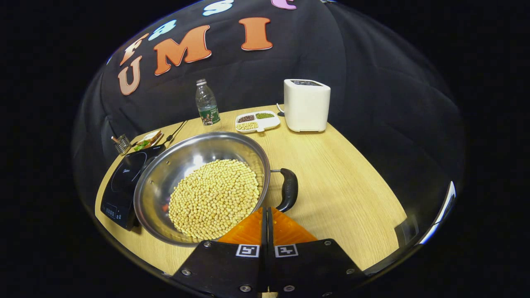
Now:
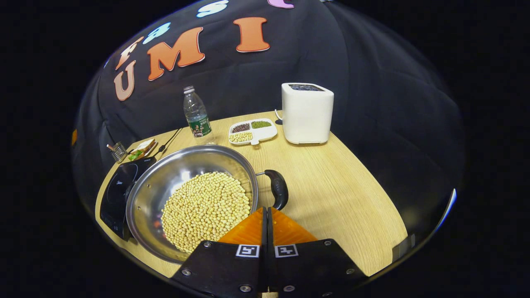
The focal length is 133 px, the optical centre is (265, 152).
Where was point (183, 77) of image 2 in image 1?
[189, 72]
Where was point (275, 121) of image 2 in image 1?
[278, 113]
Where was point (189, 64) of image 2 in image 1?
[196, 60]
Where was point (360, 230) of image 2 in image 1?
[358, 203]
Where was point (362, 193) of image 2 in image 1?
[357, 172]
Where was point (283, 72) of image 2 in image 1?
[284, 69]
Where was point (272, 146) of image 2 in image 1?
[275, 134]
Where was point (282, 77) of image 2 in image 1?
[283, 74]
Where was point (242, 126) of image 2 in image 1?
[247, 117]
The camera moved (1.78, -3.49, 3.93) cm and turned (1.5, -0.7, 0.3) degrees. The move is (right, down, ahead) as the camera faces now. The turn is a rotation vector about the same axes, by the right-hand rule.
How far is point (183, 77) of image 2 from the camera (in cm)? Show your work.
Match in image 1: (189, 72)
Lens distortion: too large to triangulate
Depth by eye ≈ 46.2 cm
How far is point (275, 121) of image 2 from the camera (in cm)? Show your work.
Match in image 1: (278, 113)
Lens distortion: too large to triangulate
Depth by eye ≈ 49.2 cm
